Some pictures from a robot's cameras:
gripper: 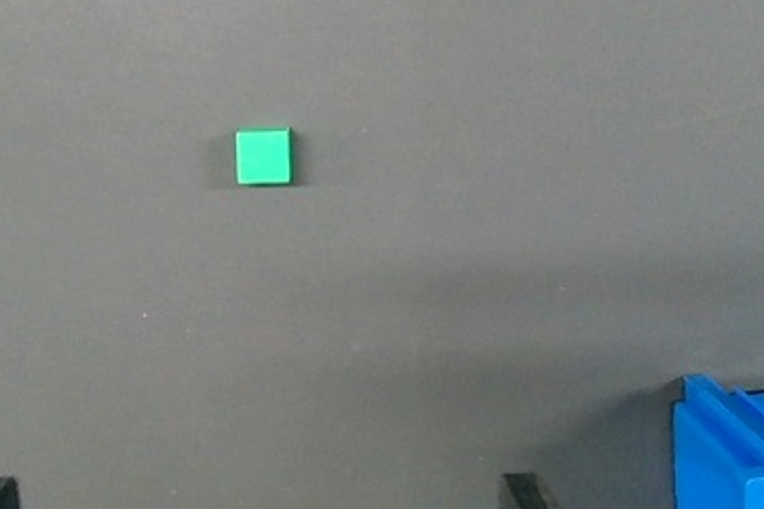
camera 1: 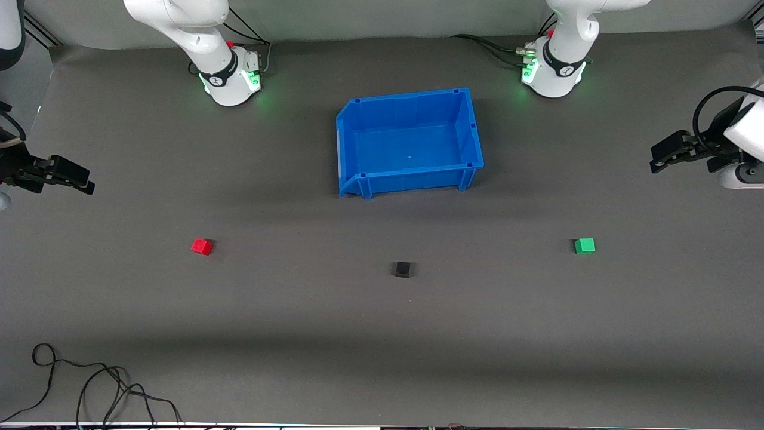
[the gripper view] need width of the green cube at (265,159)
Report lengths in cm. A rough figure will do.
4 centimeters.
